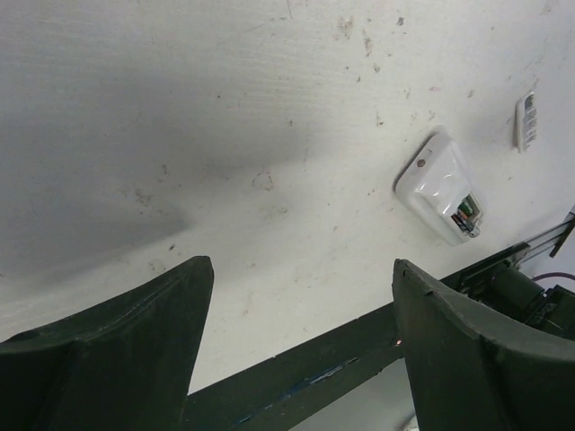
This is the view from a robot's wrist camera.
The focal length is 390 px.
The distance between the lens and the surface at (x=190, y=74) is 0.133 meters.
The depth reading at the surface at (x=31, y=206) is 0.127 meters.
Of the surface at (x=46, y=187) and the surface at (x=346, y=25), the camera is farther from the surface at (x=346, y=25).
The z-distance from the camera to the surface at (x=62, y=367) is 0.065 meters.
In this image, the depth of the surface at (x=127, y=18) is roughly 0.114 meters.
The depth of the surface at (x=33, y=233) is 0.132 meters.
